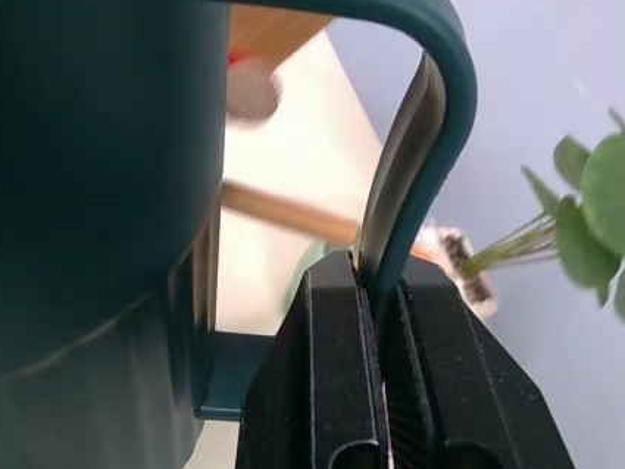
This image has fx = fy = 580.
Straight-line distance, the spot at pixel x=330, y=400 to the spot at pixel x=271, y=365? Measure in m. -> roughly 0.010 metres
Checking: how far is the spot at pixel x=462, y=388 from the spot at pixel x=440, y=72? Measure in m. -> roughly 0.034 metres
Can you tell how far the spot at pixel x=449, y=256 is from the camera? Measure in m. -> roughly 0.461 metres
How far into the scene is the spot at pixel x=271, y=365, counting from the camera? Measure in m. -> roughly 0.069 metres
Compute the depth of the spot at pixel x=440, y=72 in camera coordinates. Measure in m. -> roughly 0.061 metres
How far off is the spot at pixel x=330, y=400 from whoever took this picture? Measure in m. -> roughly 0.062 metres
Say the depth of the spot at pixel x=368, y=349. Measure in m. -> roughly 0.069 metres
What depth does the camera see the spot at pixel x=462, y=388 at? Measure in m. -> roughly 0.065 metres
